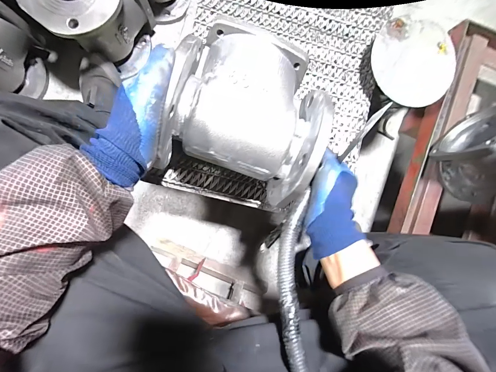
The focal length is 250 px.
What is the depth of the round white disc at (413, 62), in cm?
45.4
